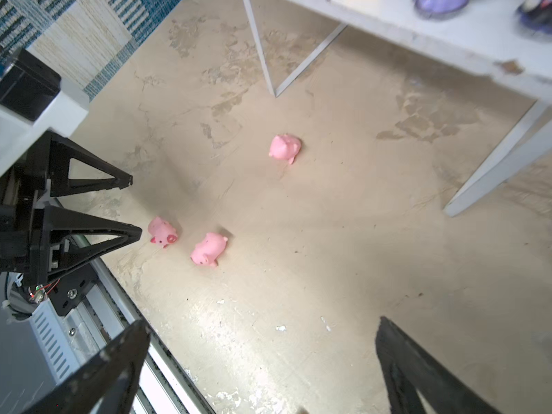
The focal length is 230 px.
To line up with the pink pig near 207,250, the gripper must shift left.
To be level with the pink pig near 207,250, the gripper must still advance 17.4 centimetres.
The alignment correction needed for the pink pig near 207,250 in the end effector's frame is 6.5 centimetres left and 9.2 centimetres down.
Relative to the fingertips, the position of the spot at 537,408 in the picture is lower.
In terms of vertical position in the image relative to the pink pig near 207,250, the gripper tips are further down.
